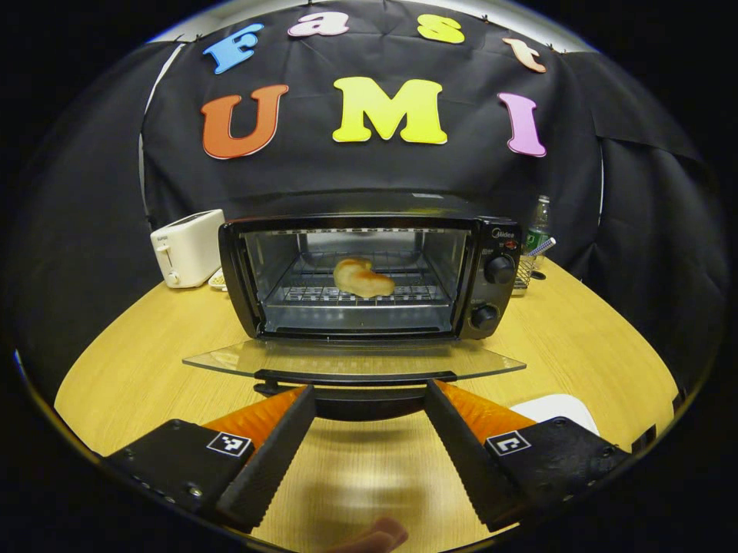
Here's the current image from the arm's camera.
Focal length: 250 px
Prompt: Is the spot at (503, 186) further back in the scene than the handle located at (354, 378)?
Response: yes

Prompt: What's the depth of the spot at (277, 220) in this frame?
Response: It's roughly 0.215 m from the lens.

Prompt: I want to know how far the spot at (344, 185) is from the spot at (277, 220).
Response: Estimated: 0.459 m.

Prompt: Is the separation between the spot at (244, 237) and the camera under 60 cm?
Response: yes

